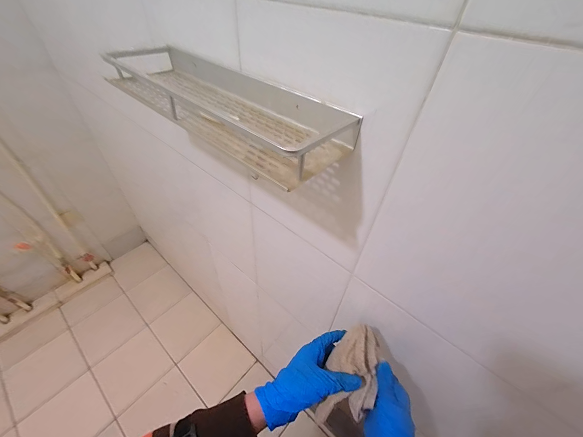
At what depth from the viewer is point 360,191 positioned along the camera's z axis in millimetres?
319

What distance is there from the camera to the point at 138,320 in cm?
160.5

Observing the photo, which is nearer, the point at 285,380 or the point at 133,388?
the point at 285,380

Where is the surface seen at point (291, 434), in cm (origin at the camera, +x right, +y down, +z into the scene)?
(-0.2, 103.1, 118.7)

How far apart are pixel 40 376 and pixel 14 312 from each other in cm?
42.8

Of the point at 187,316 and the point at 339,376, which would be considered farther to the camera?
the point at 187,316

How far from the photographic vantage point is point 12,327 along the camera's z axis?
1446 millimetres

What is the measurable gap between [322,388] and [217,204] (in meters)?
1.754

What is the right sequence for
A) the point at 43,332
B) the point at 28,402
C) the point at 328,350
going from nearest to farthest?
the point at 328,350 < the point at 28,402 < the point at 43,332

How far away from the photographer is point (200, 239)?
77.18 inches

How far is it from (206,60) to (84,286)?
1989 mm

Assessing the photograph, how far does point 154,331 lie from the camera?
1.540 metres

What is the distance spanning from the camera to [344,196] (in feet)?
1.119

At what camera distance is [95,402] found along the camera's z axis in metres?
1.350

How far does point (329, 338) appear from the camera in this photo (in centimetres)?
40.2

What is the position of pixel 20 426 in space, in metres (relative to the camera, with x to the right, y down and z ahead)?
(-1.299, 0.996, 1.196)

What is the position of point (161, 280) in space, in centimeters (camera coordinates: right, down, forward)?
(-95.1, 45.5, 182.5)

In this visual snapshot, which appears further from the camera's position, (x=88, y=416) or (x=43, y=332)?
(x=43, y=332)

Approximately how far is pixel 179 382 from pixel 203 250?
2.726ft

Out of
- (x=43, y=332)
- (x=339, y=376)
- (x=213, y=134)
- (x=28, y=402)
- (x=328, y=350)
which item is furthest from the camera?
(x=43, y=332)

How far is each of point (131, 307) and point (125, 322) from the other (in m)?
0.117

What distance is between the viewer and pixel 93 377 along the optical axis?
1.368 m

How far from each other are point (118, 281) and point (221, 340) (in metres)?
0.906
